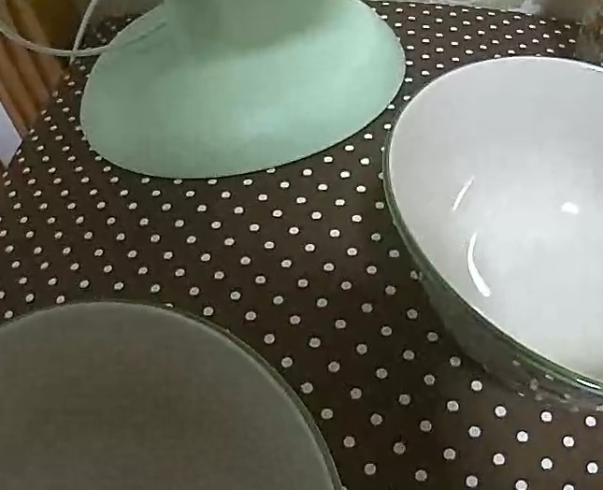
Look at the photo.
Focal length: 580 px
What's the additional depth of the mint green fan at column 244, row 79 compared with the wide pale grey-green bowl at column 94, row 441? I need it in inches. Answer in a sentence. With the wide pale grey-green bowl at column 94, row 441 set to zero depth, the mint green fan at column 244, row 79 sits at 5.2 inches.
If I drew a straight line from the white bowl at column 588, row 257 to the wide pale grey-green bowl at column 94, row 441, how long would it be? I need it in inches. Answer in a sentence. The straight-line distance between the white bowl at column 588, row 257 and the wide pale grey-green bowl at column 94, row 441 is 6.5 inches.
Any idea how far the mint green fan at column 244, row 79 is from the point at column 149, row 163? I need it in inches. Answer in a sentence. Measured in 3D, the distance from the mint green fan at column 244, row 79 to the point at column 149, row 163 is 2.3 inches.
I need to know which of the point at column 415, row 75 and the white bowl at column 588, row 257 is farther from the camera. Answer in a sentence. Of the point at column 415, row 75 and the white bowl at column 588, row 257, the more distant from the viewpoint is the point at column 415, row 75.
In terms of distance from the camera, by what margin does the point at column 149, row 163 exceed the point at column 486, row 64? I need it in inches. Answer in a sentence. With the point at column 486, row 64 set to zero depth, the point at column 149, row 163 sits at 3.3 inches.
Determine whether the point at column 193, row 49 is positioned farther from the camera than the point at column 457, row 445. yes
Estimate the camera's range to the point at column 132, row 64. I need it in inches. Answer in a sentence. From where the picture was taken, the point at column 132, row 64 is about 11.4 inches away.
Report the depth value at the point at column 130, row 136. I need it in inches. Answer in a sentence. As far as I can tell, the point at column 130, row 136 is 10.5 inches from the camera.
